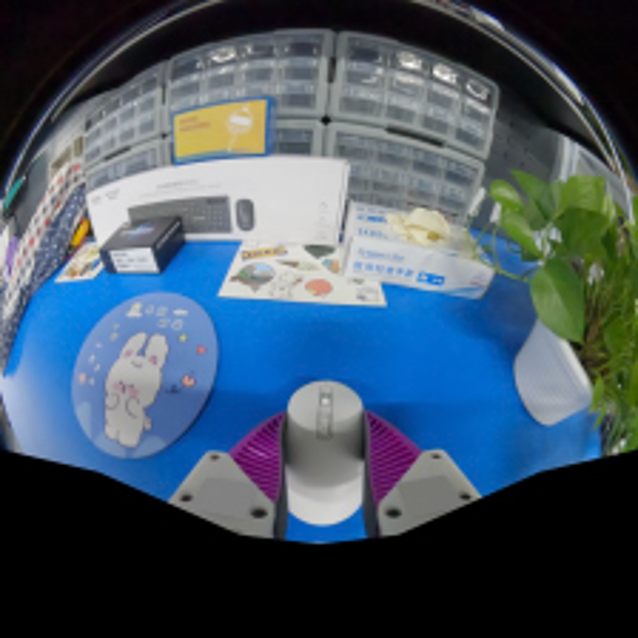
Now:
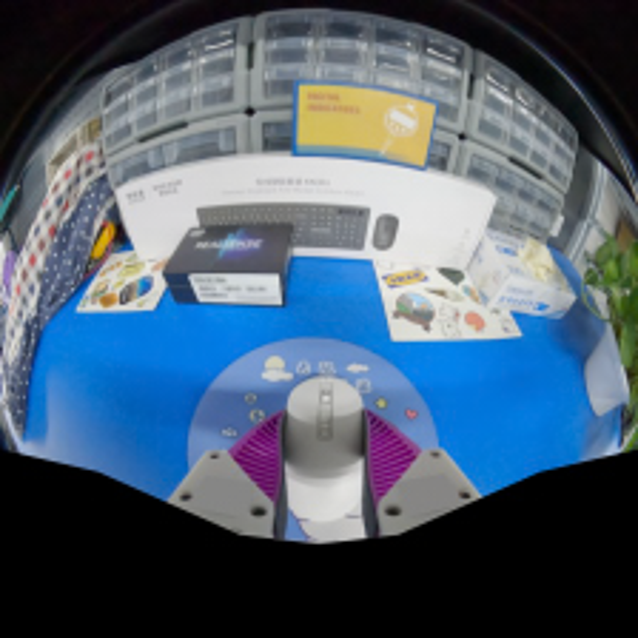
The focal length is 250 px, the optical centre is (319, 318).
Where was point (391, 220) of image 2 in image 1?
[247, 203]
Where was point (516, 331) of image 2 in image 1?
[379, 301]
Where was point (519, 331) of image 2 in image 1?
[384, 301]
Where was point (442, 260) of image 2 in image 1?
[309, 237]
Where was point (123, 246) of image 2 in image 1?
[92, 238]
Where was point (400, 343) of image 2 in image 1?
[223, 299]
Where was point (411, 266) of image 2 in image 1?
[275, 243]
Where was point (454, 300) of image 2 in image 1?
[303, 269]
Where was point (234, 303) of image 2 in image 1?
[134, 271]
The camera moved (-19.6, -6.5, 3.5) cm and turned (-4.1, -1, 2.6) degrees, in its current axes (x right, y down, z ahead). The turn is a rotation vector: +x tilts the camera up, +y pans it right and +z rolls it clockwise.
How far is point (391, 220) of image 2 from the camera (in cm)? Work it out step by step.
In image 1: (247, 203)
Lens distortion: too large to triangulate
Depth by eye ≈ 28.2 cm
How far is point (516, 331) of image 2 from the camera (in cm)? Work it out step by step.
In image 1: (379, 301)
Lens distortion: too large to triangulate
Depth by eye ≈ 26.7 cm
